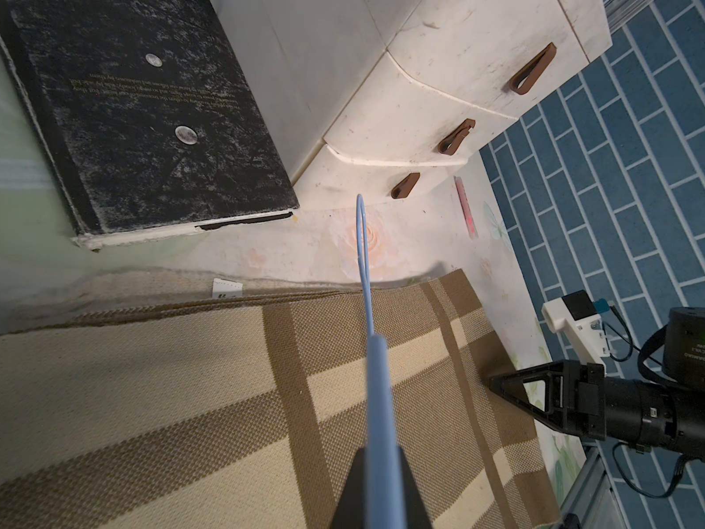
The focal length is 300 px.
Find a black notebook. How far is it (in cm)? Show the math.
Pixel: (140, 105)
Endpoints: (42, 145), (239, 67)
Apparent size = sqrt((239 - 42)**2 + (145 - 67)**2) = 212 px
Physical size ~ 16.1 cm
Distance from the camera = focal length * physical size / apparent size = 300 * 16.1 / 212 = 22.8 cm
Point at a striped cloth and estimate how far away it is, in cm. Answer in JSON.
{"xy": [172, 415], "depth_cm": 16.5}
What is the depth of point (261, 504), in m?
0.176
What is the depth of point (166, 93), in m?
0.222
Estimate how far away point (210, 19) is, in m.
0.270
